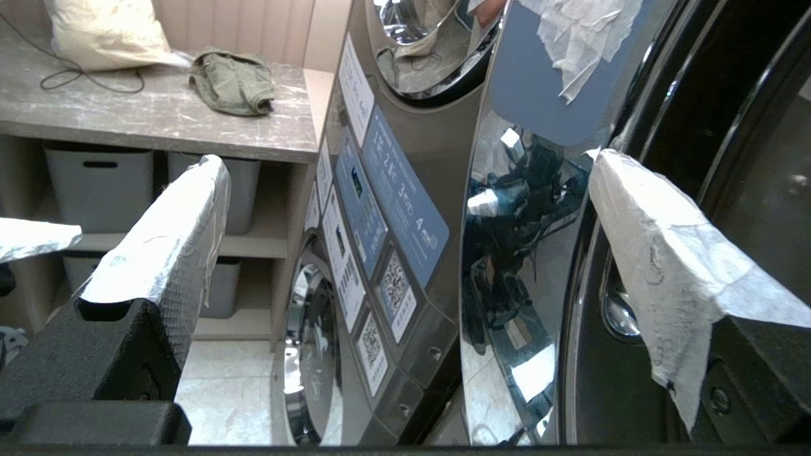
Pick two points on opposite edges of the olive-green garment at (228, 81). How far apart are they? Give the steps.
Real span ≈ 23.9 cm
Endpoints: (190, 74), (273, 90)
Apparent span = √((273 − 190)² + (90 − 74)²) = 85 px
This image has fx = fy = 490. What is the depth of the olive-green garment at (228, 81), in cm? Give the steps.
Distance from the camera = focal length × real span ÷ apparent span = 490 × 23.9 ÷ 85 = 137.8 cm
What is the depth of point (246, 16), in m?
1.53
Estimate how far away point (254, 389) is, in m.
1.63
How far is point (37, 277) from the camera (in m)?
1.48
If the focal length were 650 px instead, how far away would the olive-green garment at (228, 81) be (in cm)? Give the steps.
Distance from the camera = focal length × real span ÷ apparent span = 650 × 23.9 ÷ 85 = 182.8 cm
